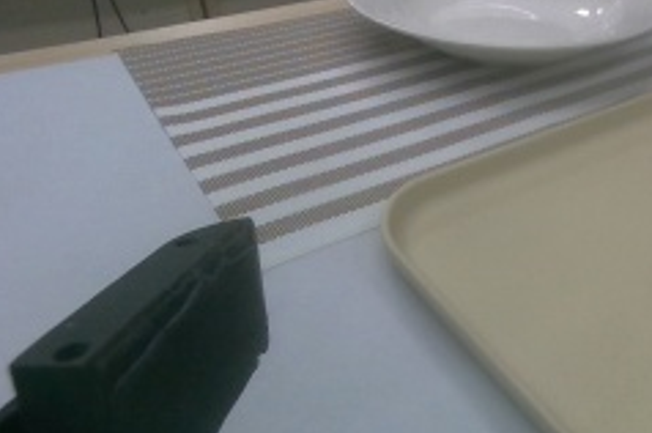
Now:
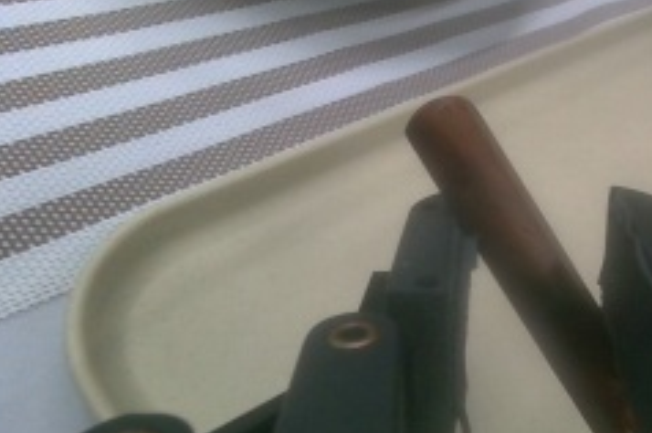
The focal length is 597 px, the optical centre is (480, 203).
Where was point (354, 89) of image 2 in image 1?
[534, 127]
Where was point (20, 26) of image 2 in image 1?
[340, 115]
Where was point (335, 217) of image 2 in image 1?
[526, 191]
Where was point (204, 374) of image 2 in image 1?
[453, 262]
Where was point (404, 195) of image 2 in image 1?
[572, 178]
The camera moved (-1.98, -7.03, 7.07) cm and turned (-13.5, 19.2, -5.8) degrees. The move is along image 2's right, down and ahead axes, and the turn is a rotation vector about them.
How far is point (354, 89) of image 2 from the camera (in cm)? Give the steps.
Same point in image 1: (534, 127)
Lens distortion: small
Corrected for the turn = (534, 127) rotated by (13.5, -19.2, 5.8) degrees = (343, -32)
Parallax in y = -32 - 89 = -121 px
Pixels from centre = -32 - 203 = -235 px
Depth = (focal length × move down - pixels from centre × move ahead) / parallax = (597 × (-7.03) - (-235) × 7.07) / (-121) = (-4196.91 - (-1661.45)) / (-121) = -2535.46 / (-121) = 21.0 cm
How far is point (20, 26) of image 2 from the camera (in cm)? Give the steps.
Same point in image 1: (340, 115)
Lens distortion: small
Corrected for the turn = (340, 115) rotated by (13.5, -19.2, 5.8) degrees = (100, -94)
Parallax in y = -94 - 26 = -120 px
Pixels from centre = -94 - 203 = -297 px
Depth = (focal length × move down - pixels from centre × move ahead) / parallax = (597 × (-7.03) - (-297) × 7.07) / (-120) = (-4196.91 - (-2099.79)) / (-120) = -2097.12 / (-120) = 17.5 cm
